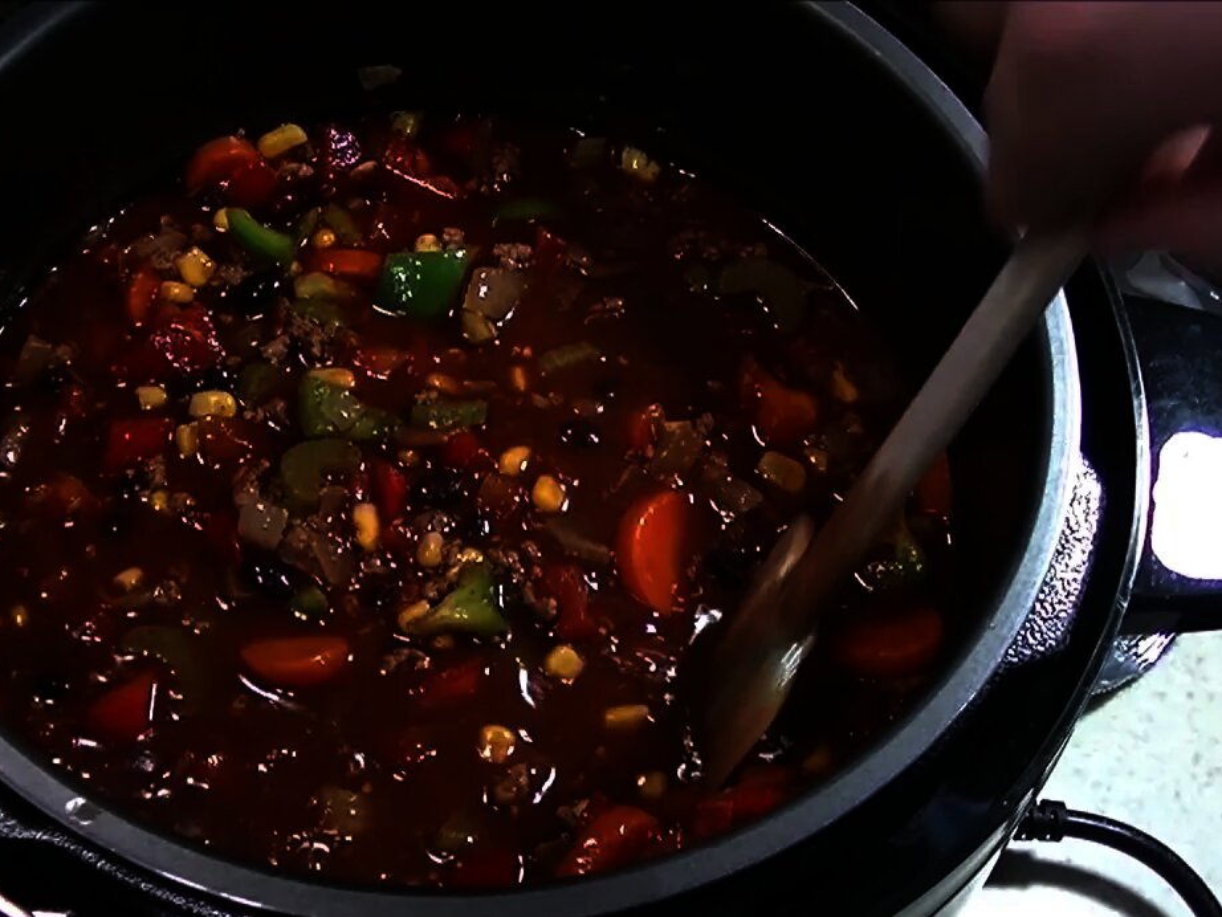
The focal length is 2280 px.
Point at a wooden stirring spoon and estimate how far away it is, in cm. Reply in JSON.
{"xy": [866, 506], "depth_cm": 50.8}
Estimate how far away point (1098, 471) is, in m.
0.52
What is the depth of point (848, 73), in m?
0.57
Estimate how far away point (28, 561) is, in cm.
56.6
